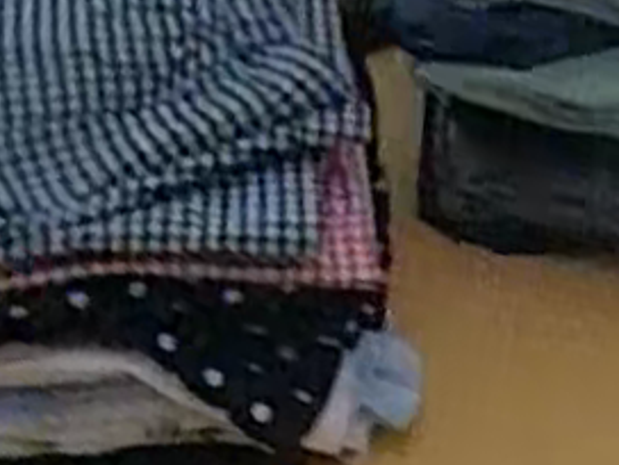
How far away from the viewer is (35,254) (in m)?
0.687

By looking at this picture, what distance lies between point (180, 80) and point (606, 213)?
279mm

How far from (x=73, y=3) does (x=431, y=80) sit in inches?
9.11

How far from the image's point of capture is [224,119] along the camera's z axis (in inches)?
28.30

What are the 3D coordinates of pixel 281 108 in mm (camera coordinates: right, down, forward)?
(-13, -58, 718)

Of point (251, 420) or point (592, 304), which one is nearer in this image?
point (251, 420)

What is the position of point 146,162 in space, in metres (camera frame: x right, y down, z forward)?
(-0.074, -0.032, 0.704)

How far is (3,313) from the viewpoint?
68.9cm

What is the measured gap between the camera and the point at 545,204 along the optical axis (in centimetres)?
88.6

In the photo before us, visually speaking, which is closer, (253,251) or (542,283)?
(253,251)

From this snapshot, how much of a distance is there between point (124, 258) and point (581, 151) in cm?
29.6

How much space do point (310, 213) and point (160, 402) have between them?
112 mm

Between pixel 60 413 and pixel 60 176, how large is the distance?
11.1cm

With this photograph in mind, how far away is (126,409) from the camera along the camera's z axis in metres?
0.721

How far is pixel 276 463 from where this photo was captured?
0.730 metres

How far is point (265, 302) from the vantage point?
70.3 cm

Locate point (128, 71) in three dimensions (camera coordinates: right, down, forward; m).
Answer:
(-0.086, -0.077, 0.734)

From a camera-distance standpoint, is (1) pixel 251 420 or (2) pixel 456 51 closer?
(1) pixel 251 420

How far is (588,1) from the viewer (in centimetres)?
79.7

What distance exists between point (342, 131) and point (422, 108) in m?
0.183

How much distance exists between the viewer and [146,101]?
0.727 meters
